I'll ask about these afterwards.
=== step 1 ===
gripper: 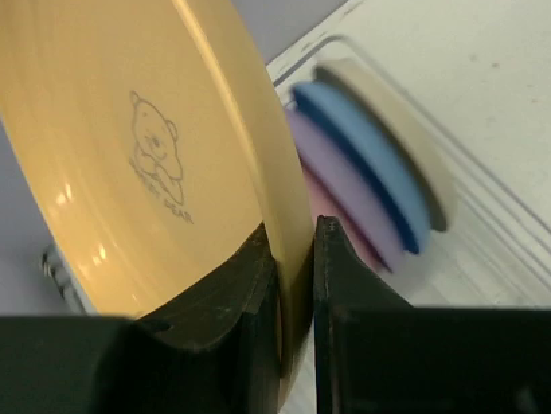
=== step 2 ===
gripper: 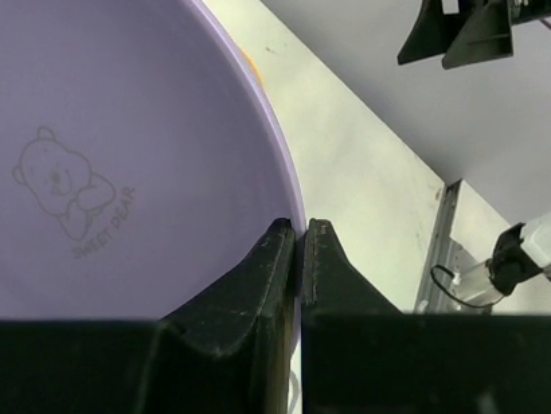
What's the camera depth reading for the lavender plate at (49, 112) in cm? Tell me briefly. 19.8 cm, roughly.
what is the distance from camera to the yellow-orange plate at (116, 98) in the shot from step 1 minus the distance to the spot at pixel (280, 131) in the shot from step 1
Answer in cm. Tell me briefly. 8.3 cm, approximately.
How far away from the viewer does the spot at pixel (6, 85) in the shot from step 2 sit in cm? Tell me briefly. I'd say 19.9 cm.
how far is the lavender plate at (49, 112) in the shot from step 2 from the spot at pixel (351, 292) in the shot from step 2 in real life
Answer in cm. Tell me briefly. approx 15.2 cm
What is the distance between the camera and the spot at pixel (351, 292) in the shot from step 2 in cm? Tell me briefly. It's 9.1 cm away.
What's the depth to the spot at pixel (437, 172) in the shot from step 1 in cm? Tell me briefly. 39.9 cm or so.
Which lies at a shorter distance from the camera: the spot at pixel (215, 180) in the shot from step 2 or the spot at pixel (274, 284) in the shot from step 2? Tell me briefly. The spot at pixel (274, 284) in the shot from step 2, it seems.
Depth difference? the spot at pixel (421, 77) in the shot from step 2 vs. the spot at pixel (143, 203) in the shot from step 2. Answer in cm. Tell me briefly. Around 80.7 cm, I think.
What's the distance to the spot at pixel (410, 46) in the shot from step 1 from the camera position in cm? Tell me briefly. The spot at pixel (410, 46) in the shot from step 1 sits about 62.3 cm away.
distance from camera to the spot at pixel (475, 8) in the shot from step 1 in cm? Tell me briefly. The spot at pixel (475, 8) in the shot from step 1 sits about 60.7 cm away.
